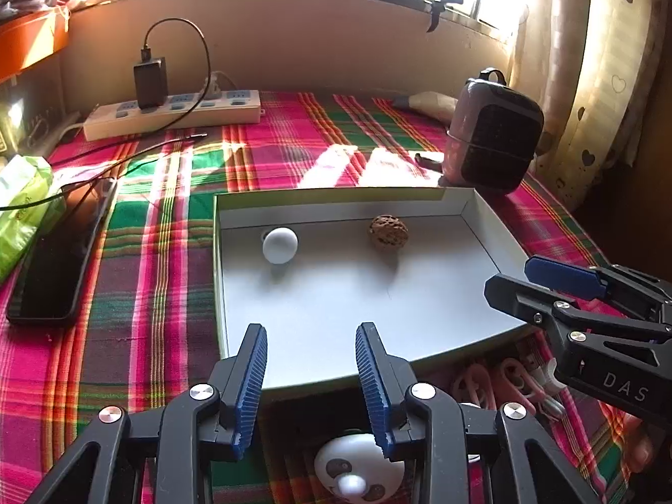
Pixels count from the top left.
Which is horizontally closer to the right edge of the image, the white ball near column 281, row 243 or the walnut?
the walnut
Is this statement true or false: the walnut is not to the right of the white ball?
false
